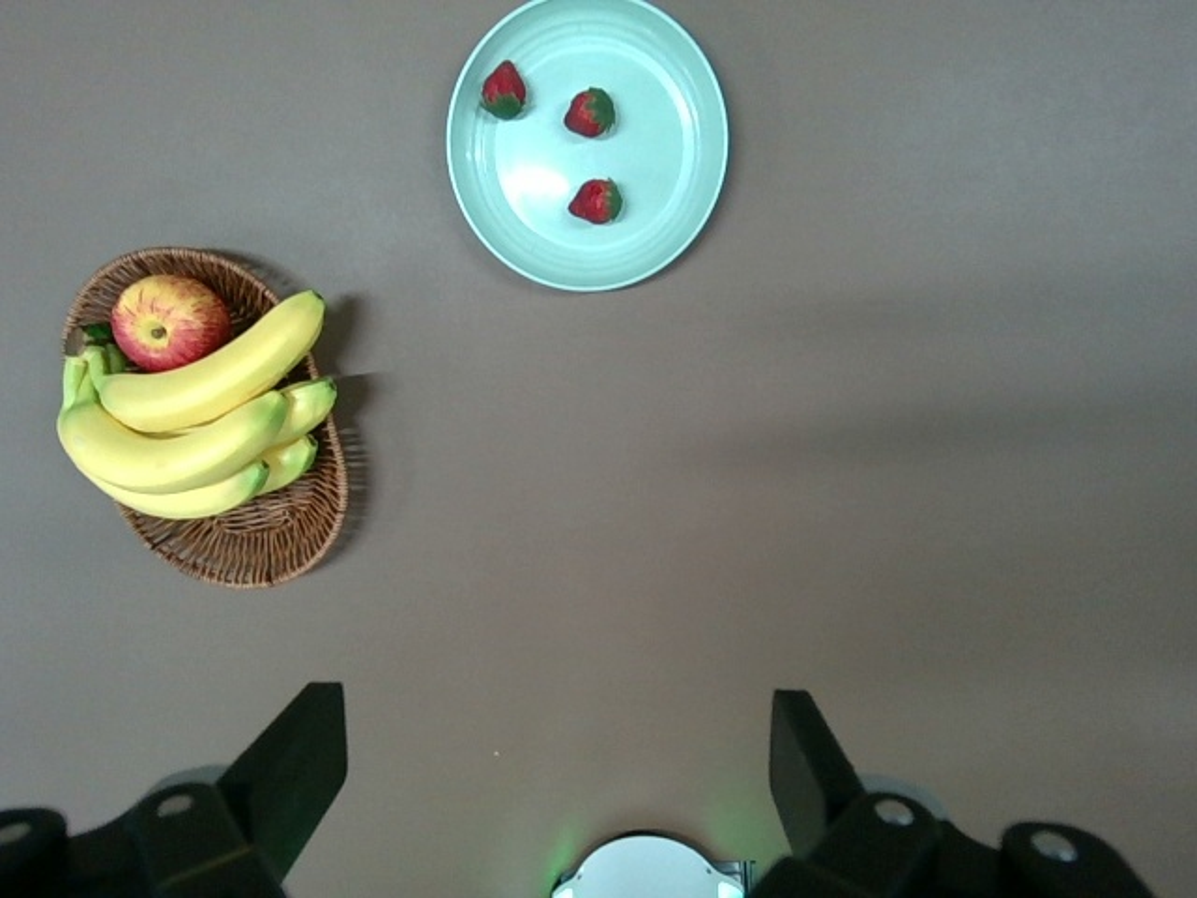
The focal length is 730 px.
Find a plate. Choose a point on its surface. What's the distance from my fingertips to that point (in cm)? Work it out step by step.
Where the fingertips would meet: at (558, 731), depth ~ 16.4 cm
Plate: at (517, 173), depth ~ 53.0 cm
Ahead = object depth - fingertip depth = 53.0 - 16.4 = 36.6 cm
Right of the fingertips ~ -5.4 cm
Down from the fingertips ~ -27.1 cm
Straight-line distance = sqrt(ahead**2 + right**2 + down**2) = sqrt(36.6**2 + (-5.4)**2 + (-27.1)**2) = 45.9 cm
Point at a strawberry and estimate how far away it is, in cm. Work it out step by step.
Location: (505, 94)
Edge pixels: (488, 76), (521, 109)
Size in pixels = sqrt((521 - 488)**2 + (109 - 76)**2) = 47 px
Actual size ~ 3.1 cm
Depth = focal length * actual size / size in pixels = 730 * 3.1 / 47 = 48.1 cm
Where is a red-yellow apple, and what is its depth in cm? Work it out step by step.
Location: (169, 318)
Edge pixels: (117, 340), (219, 299)
Size in pixels = sqrt((219 - 117)**2 + (340 - 299)**2) = 110 px
Actual size ~ 7.5 cm
Depth = focal length * actual size / size in pixels = 730 * 7.5 / 110 = 49.8 cm
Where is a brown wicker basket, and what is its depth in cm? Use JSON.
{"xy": [275, 537], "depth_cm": 62.1}
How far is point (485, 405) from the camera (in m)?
0.59
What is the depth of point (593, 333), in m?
0.57
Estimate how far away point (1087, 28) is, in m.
0.49
